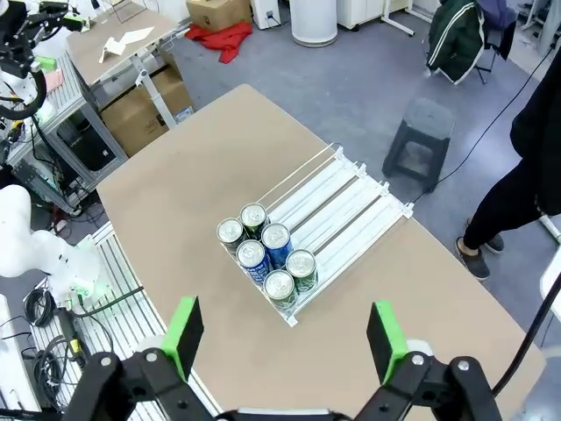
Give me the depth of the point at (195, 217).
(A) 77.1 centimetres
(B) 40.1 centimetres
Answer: (A)
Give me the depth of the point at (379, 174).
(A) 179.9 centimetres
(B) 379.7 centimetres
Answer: (A)
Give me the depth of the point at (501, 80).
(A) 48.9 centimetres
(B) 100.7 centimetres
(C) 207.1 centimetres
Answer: (C)
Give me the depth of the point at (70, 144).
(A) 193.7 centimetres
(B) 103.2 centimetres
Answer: (A)
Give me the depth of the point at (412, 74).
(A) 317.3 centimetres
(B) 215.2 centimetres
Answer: (B)
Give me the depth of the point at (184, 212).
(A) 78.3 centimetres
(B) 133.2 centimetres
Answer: (A)
